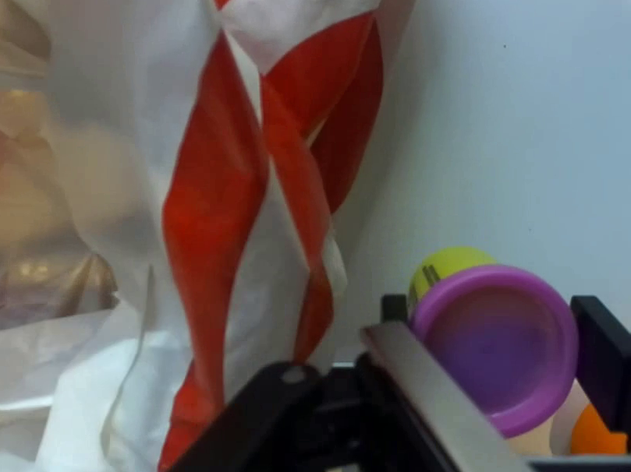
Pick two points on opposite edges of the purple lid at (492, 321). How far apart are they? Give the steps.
Real size ≈ 4.7 cm
Edges: (453, 275), (562, 401)
Apparent size = √((562 − 453)² + (401 − 275)²) = 167 px
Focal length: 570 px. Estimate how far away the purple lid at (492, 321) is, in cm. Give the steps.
Distance from the camera = focal length × real size / apparent size = 570 × 4.7 / 167 = 16.0 cm
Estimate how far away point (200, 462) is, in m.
0.090
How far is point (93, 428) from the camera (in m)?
0.162
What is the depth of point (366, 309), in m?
0.245
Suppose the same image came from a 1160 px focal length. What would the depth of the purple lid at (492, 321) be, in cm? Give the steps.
Distance from the camera = focal length × real size / apparent size = 1160 × 4.7 / 167 = 32.6 cm
